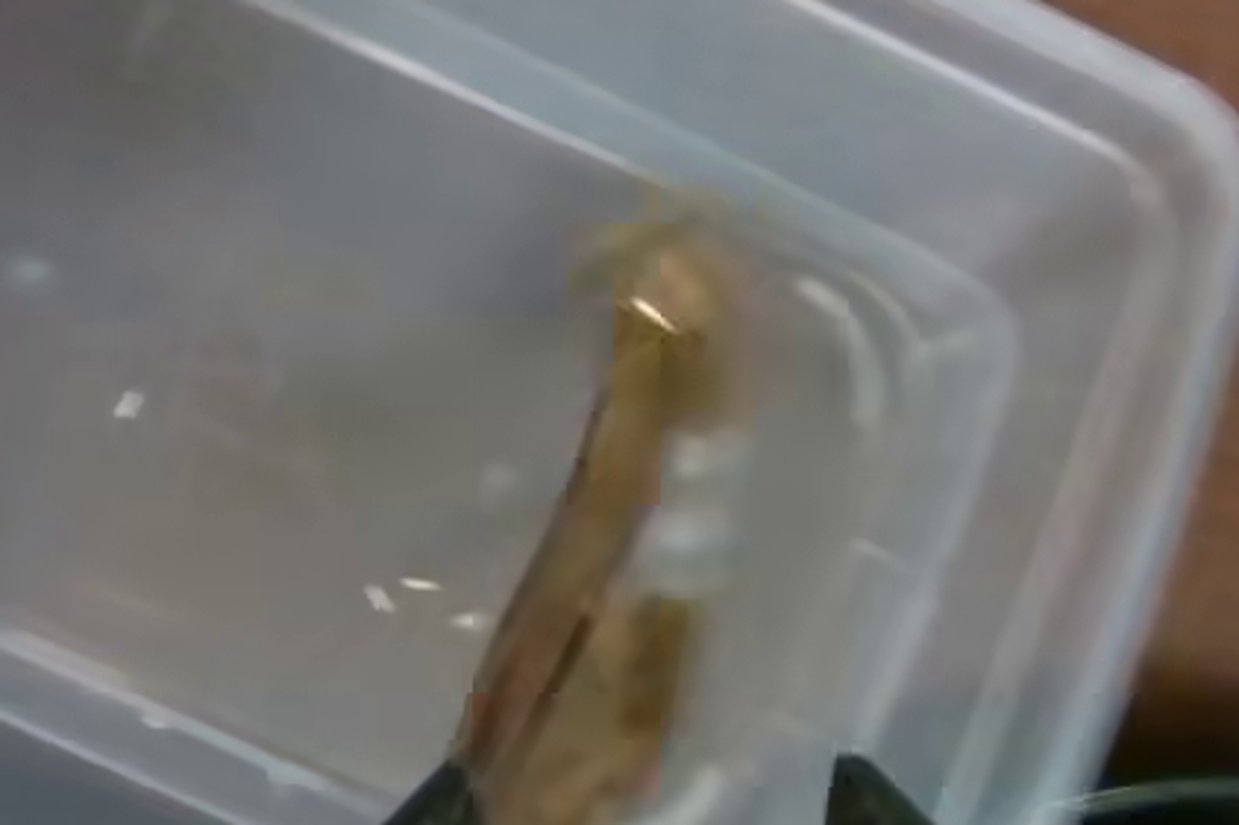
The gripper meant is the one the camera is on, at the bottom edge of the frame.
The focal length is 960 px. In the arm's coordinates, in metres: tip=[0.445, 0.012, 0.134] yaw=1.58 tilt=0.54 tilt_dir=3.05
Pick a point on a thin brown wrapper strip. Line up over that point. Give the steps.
Thin brown wrapper strip: at (588, 576)
Spot straight below the gripper: (620, 656)
Error right in the image ≈ -0.009 m
Error up in the image ≈ 0.019 m
Image right, in the arm's axes = (cos(yaw), sin(yaw)) = (cos(1.58), sin(1.58)) = (-0.009, 1.000)
Image up, in the arm's axes = (-sin(yaw), cos(yaw)) = (-1.000, -0.009)
Move = error right × image right + error up × image up = -0.009 × (-0.009, 1.000) + 0.019 × (-1.000, -0.009) = (-0.019, -0.009) m
Target = tip + move = (0.445, 0.012) + (-0.019, -0.009) = (0.426, 0.003) m
Distance to move = √((-0.019)² + (-0.009)²) = 0.021 m
Already lined up (within 0.02 m)? 0.021 ≥ 0.02, so no
